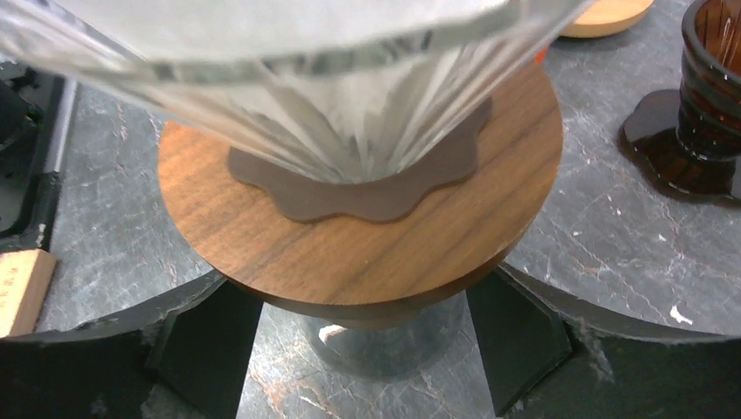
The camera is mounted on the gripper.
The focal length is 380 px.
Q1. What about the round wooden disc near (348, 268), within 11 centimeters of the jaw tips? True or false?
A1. True.

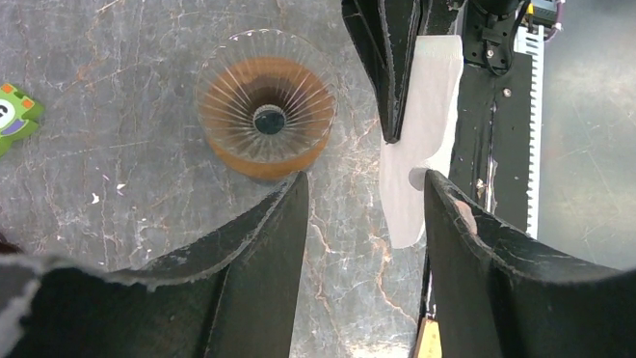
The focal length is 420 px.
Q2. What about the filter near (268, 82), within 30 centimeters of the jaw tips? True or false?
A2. True.

